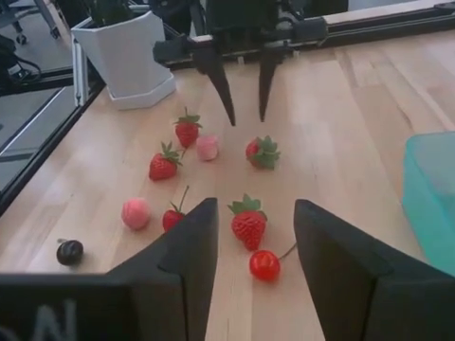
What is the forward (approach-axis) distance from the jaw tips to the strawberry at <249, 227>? 0.146 m
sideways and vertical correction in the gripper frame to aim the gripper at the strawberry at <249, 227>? Right: 0.009 m, then down: 0.091 m
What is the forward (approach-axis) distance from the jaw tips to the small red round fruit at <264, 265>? 0.112 m
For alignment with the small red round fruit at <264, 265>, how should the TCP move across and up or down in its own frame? Right: 0.019 m, then down: 0.106 m
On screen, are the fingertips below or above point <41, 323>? Above
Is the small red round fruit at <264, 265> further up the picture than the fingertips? No
